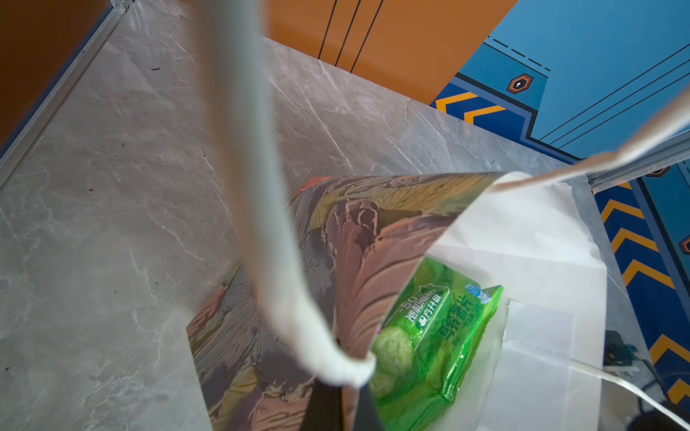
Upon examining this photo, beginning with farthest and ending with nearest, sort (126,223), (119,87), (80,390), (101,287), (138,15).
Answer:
(138,15), (119,87), (126,223), (101,287), (80,390)

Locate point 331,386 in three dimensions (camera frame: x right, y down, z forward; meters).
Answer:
(-0.004, 0.045, 0.073)

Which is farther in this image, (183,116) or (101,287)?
(183,116)

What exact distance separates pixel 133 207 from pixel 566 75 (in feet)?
2.581

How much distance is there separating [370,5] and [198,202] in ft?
1.360

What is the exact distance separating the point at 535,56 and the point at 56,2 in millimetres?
770

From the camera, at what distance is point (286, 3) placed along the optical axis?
0.442m

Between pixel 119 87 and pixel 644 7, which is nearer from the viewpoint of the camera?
pixel 119 87

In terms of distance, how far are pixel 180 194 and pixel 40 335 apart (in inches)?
6.92

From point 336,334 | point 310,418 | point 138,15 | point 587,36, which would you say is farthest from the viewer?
point 587,36

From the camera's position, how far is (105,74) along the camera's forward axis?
34.6cm

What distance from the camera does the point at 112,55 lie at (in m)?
0.359

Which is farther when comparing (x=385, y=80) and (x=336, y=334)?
(x=385, y=80)

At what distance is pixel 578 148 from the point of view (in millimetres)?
699

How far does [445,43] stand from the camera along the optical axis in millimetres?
481

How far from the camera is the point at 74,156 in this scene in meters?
0.301

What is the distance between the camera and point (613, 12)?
0.423m

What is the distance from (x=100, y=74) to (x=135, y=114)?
0.074 m

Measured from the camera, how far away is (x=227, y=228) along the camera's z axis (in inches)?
13.24

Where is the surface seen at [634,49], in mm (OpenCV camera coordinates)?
(539, -290, 473)

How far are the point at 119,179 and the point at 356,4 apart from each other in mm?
443

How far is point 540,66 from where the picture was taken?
1.669 ft

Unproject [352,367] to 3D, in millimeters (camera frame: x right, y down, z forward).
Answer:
(2, 44, 80)
